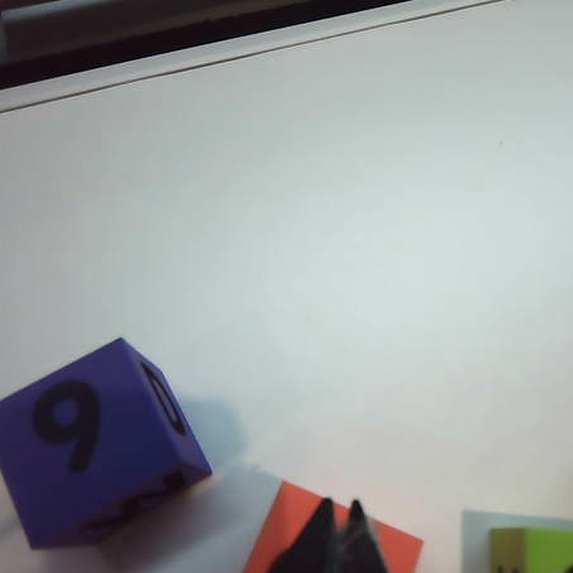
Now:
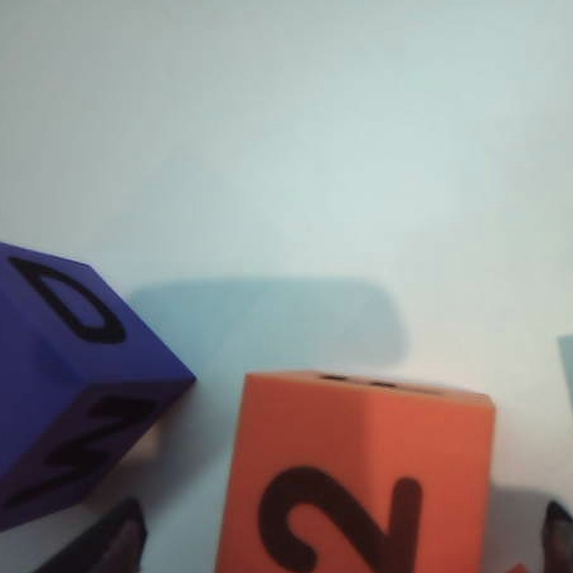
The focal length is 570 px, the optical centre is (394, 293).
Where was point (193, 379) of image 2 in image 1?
[210, 473]
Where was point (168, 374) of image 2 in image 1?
[203, 466]
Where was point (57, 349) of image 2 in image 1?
[168, 434]
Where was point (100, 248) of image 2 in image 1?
[173, 361]
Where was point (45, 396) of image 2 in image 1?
[153, 462]
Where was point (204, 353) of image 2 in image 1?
[223, 456]
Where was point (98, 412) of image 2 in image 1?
[166, 480]
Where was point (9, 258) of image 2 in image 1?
[141, 363]
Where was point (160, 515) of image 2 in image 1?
[153, 569]
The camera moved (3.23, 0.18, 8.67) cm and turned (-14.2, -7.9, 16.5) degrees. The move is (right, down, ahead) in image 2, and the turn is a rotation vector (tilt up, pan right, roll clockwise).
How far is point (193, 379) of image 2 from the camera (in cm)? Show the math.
Same point in image 1: (210, 473)
Lens distortion: small
Corrected for the turn = (210, 473) rotated by (14.2, 7.9, -16.5) degrees = (334, 355)
Shift in x = 334 − 193 = 141 px
Pixels from centre = 334 − 394 = -60 px
Depth = (focal length × move right − pixels from centre × move ahead) / shift = (570 × 3.23 − (-60) × 8.67) / 141 = (1841.1 − (-520.2)) / 141 = 2361.3 / 141 = 16.7 cm
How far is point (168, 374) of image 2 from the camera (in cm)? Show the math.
Same point in image 1: (203, 466)
Lens distortion: small
Corrected for the turn = (203, 466) rotated by (14.2, 7.9, -16.5) degrees = (326, 351)
Shift in x = 326 − 168 = 158 px
Pixels from centre = 326 − 394 = -68 px
Depth = (focal length × move right − pixels from centre × move ahead) / shift = (570 × 3.23 − (-68) × 8.67) / 158 = (1841.1 − (-589.56)) / 158 = 2430.66 / 158 = 15.4 cm
